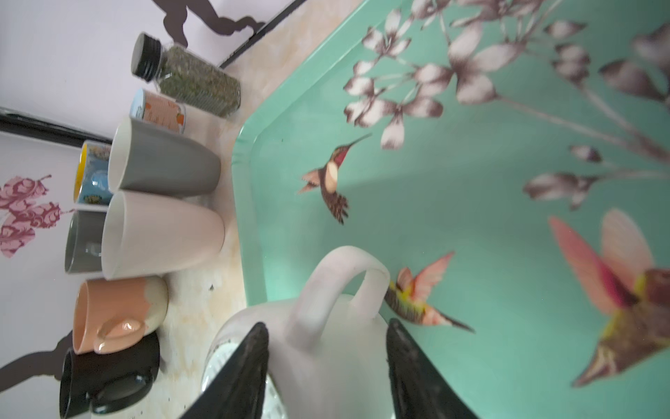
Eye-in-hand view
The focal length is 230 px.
**Question:** Sorting the image centre and the spice jar at [188, 76] by x descending, which comes first, the centre or the object?
**Answer:** the centre

**Question:** To push the spice jar at [188, 76] aside, should the gripper travel along the left or right part of the frame?
**Answer:** left

**Question:** Which of the handle at [340, 283] or the spice jar at [188, 76] has the larger y coordinate if y increases downward in the image?
**Answer:** the handle

**Question:** Compared with the spice jar at [188, 76], does the handle at [340, 283] need the focus ring turned more toward minimum focus?
**Answer:** yes

**Question:** With two side-by-side cameras at this spot, which would have the bigger pixel offset between views: the handle at [340, 283] or the spice jar at [188, 76]?
**Answer:** the handle

